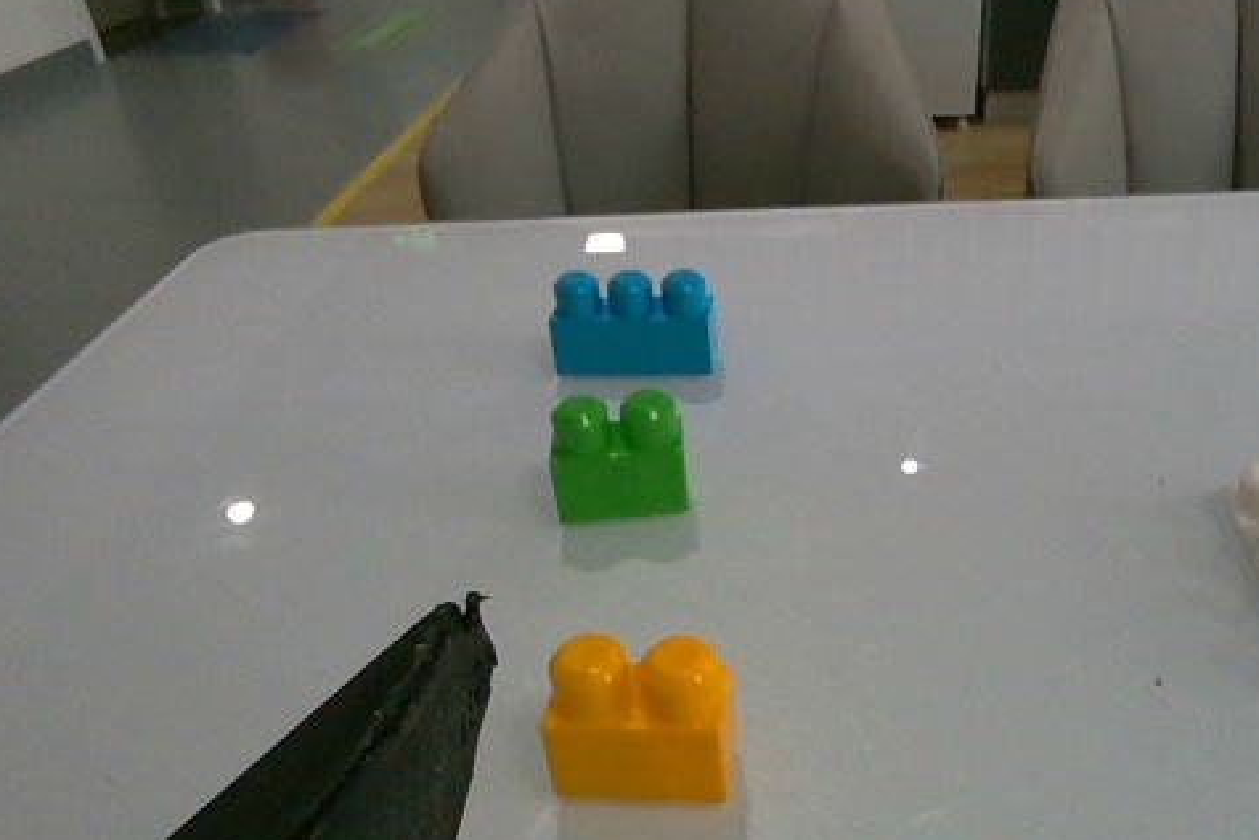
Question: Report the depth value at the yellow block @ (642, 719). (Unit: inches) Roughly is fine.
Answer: 14

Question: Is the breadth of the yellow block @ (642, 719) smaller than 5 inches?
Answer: yep

